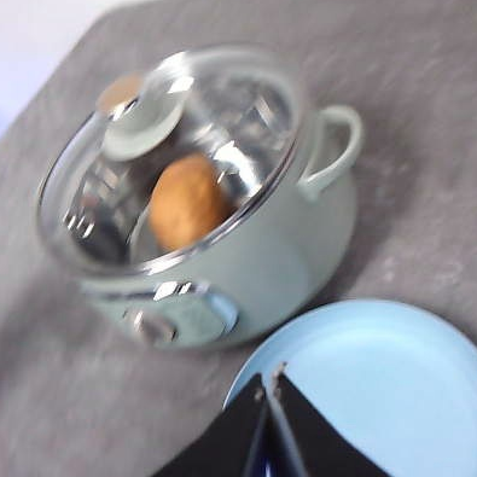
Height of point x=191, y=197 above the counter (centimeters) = 9.8
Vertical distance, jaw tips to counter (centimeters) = 25.5
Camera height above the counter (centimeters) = 37.0
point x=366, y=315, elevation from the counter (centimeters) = 1.6
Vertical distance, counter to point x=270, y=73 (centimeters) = 13.0
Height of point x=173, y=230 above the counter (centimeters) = 9.1
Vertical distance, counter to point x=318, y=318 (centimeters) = 2.1
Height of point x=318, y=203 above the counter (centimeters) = 8.9
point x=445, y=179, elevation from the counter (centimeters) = 0.0
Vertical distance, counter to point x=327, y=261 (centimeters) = 4.2
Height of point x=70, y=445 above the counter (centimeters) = 0.0
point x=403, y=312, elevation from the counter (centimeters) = 1.9
